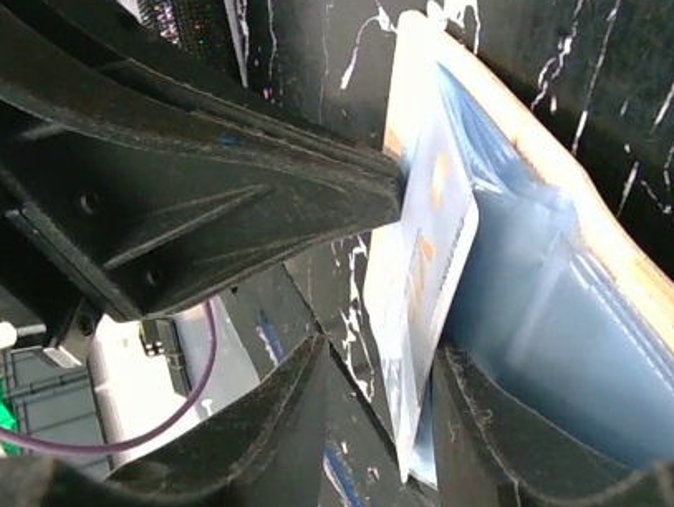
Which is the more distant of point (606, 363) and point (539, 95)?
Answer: point (539, 95)
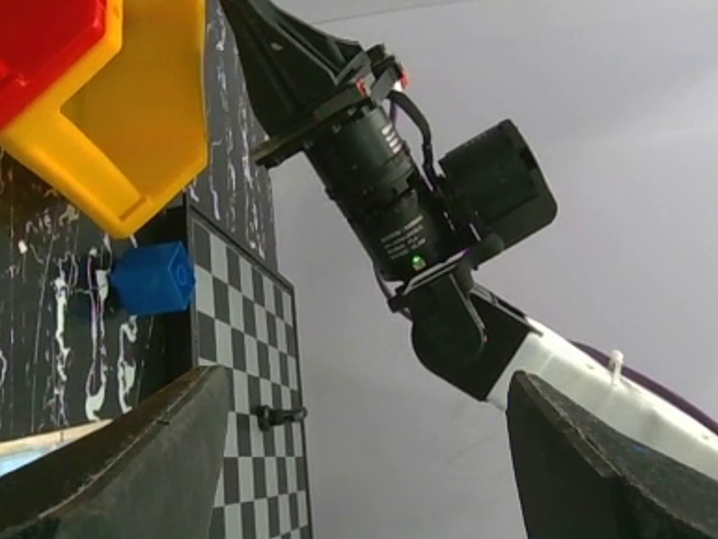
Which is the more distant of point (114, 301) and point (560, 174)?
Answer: point (560, 174)
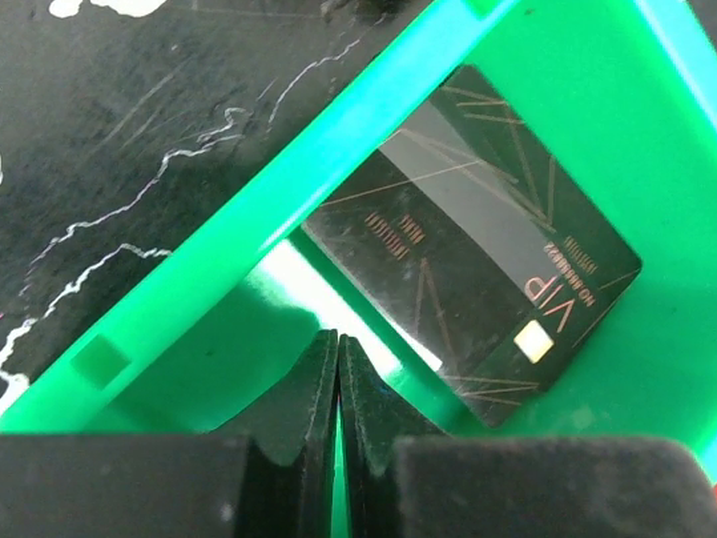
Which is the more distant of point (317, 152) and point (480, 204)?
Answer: point (480, 204)
